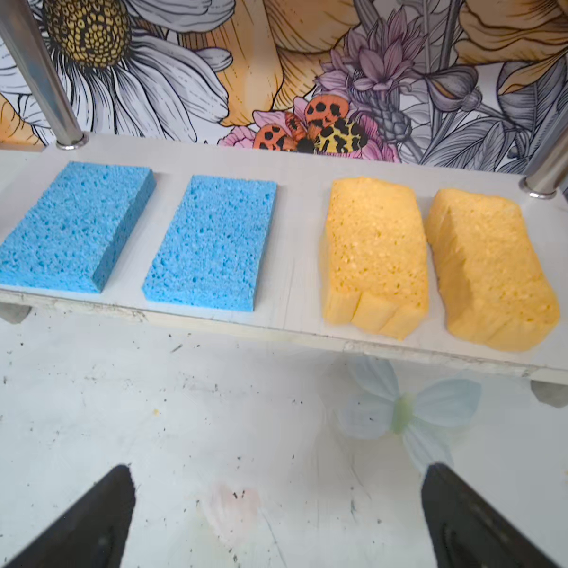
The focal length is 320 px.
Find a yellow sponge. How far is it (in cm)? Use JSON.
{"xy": [374, 239], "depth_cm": 20.7}
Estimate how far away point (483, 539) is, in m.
0.066
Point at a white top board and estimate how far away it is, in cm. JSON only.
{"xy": [563, 359], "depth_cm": 19.7}
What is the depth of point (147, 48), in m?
0.367
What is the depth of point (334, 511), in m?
0.207
